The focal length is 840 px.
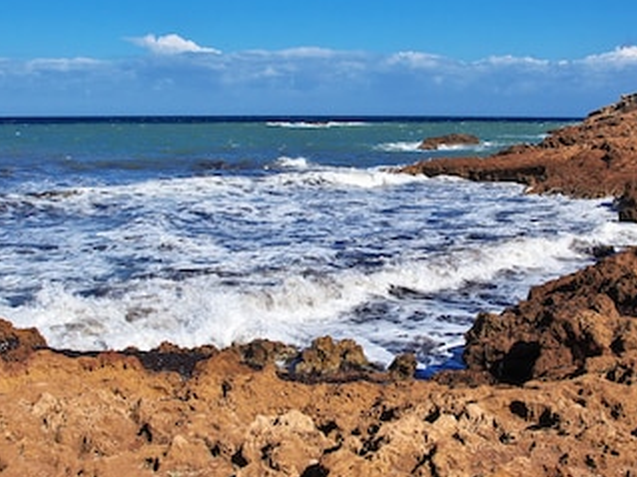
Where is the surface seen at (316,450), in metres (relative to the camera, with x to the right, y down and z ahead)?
(-0.01, 1.45, 5.81)

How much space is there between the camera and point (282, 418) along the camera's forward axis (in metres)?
6.22

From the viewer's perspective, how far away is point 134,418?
256 inches

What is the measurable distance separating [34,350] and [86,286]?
3713 millimetres

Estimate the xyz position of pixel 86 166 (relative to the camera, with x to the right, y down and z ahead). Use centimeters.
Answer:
(-1063, -331, 3958)

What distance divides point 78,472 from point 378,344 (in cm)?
502

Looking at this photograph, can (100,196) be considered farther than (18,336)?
Yes

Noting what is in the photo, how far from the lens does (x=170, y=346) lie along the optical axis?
974 centimetres

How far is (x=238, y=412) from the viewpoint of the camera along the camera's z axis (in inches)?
267

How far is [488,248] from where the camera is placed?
15.0 metres

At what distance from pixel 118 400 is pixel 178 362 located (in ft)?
7.73

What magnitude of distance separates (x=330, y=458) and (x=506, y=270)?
9.43m

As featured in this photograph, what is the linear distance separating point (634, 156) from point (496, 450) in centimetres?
2170

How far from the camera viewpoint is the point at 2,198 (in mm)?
25080

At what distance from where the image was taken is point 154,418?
637cm

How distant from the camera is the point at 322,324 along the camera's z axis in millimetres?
11187

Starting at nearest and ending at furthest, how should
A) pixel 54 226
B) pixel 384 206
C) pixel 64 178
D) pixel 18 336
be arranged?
1. pixel 18 336
2. pixel 54 226
3. pixel 384 206
4. pixel 64 178

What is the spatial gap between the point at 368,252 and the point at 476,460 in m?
9.87

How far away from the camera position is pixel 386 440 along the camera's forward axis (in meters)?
5.63

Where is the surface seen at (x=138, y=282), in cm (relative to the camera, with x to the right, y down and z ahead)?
(-266, 65, 1275)

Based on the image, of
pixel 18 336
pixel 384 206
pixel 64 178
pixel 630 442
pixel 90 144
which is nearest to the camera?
pixel 630 442

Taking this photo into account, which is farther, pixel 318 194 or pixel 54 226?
pixel 318 194
